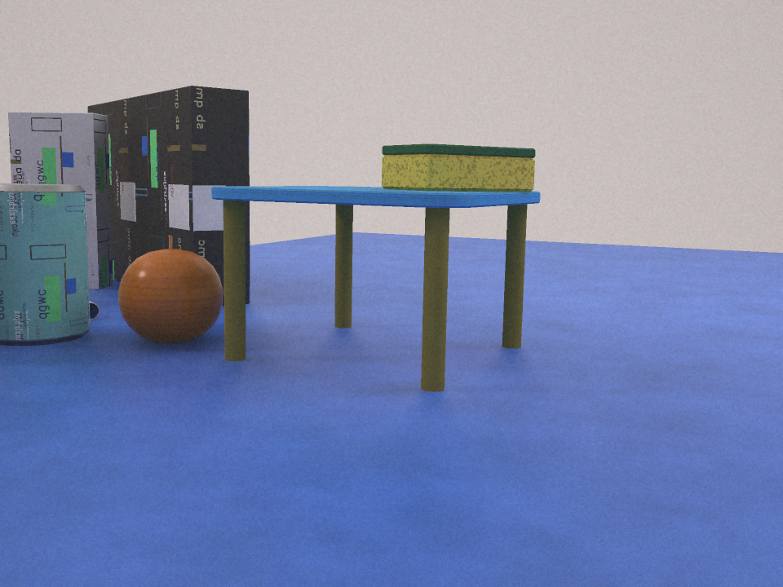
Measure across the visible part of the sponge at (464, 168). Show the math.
Actual span ≈ 9.8 cm
Endpoints: (381, 165), (533, 171)
Apparent span = √((533 - 381)² + (171 - 165)²) = 152 px
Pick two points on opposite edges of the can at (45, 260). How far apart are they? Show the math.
Actual span ≈ 11.0 cm
Endpoints: (45, 184), (45, 344)
Apparent span = 344 - 184 = 160 px
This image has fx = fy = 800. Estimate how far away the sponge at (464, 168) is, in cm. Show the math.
Distance = focal length × actual span / apparent span = 800 × 9.8 / 152 = 51.6 cm
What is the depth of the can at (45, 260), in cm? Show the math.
Distance = focal length × actual span / apparent span = 800 × 11.0 / 160 = 55.0 cm
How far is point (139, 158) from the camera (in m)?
0.803
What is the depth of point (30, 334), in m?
0.549
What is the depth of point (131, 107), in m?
0.812
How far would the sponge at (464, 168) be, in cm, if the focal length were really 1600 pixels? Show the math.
Distance = focal length × actual span / apparent span = 1600 × 9.8 / 152 = 103.2 cm
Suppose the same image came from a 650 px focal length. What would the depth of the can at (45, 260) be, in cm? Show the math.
Distance = focal length × actual span / apparent span = 650 × 11.0 / 160 = 44.7 cm
